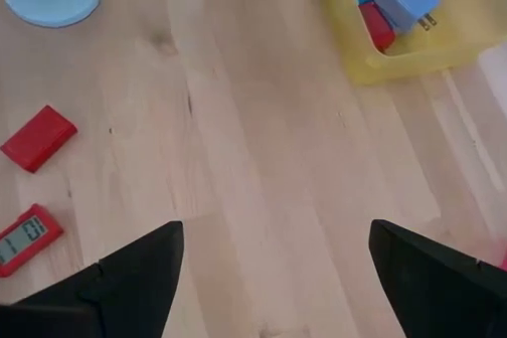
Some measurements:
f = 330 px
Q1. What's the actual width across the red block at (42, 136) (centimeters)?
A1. 3.8 cm

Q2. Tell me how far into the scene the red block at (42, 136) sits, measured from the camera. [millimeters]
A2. 318 mm

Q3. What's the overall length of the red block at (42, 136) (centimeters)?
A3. 6.0 cm

